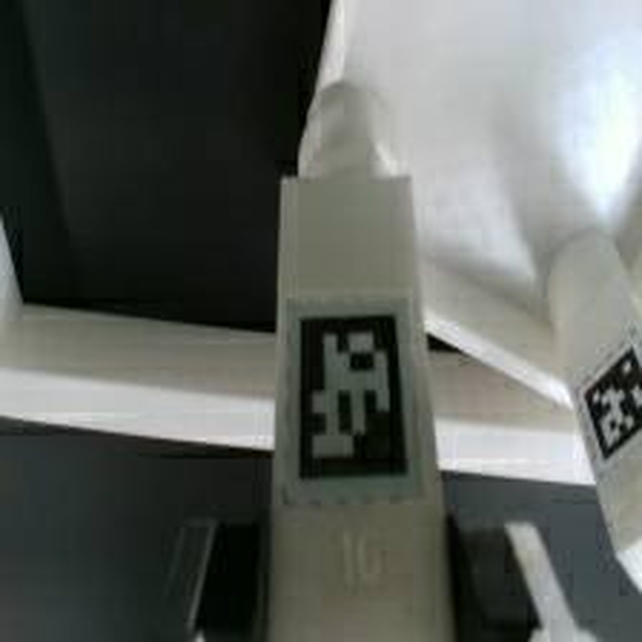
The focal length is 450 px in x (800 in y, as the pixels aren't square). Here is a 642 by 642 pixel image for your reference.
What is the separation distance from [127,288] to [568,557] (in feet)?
0.964

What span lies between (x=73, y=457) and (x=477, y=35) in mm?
276

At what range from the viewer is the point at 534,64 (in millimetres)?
187

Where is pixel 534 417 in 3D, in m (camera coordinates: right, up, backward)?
(0.105, -0.029, -0.230)

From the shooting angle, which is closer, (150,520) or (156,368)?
(156,368)

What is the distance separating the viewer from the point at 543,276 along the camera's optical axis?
0.730 feet

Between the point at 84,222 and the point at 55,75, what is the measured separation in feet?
0.142

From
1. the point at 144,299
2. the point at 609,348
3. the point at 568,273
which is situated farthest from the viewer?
the point at 144,299

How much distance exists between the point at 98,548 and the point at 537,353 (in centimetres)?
29.9

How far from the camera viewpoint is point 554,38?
183mm

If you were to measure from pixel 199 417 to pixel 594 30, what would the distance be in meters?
0.202

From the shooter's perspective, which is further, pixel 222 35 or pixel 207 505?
pixel 207 505

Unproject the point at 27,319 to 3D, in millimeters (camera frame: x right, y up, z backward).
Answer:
(-161, -1, -245)

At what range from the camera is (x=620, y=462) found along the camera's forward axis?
0.165m

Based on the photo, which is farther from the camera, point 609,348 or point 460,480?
point 460,480

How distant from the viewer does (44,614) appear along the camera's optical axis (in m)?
0.364

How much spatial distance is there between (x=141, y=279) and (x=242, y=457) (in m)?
0.089

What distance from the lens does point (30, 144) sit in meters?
0.217

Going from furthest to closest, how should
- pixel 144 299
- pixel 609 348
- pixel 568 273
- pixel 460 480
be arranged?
1. pixel 460 480
2. pixel 144 299
3. pixel 568 273
4. pixel 609 348

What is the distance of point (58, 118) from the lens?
0.211 metres

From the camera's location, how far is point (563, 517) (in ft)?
0.955

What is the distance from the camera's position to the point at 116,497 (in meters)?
0.306

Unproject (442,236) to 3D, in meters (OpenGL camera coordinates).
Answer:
(0.056, 0.022, -0.218)
